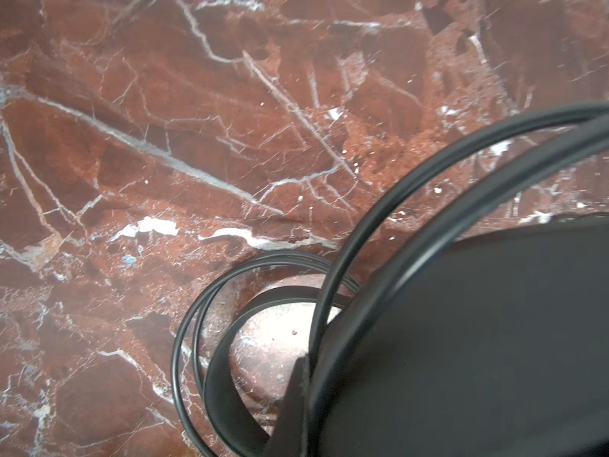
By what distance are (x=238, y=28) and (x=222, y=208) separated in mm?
145

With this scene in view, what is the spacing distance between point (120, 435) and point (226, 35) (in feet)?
1.156

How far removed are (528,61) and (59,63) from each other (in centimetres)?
42.4

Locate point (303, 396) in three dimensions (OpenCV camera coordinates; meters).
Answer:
(0.000, 0.045, 0.073)

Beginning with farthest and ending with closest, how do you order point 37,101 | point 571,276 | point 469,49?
1. point 469,49
2. point 37,101
3. point 571,276

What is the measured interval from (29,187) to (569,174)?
516 millimetres

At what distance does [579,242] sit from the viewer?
0.063 m

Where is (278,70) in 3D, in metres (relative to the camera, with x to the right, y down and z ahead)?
(-0.023, -0.130, 0.228)

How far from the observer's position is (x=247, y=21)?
22.2 cm

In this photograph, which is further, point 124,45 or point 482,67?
point 482,67

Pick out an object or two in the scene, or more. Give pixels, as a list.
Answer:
- raised double-wire headband (389, 221)

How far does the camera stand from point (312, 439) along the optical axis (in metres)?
0.065

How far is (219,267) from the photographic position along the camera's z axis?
24.1cm

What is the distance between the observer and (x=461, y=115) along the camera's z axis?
0.807 feet

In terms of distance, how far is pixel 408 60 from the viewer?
236mm

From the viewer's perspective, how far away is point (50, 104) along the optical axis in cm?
21.7

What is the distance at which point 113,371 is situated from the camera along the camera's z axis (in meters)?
0.243
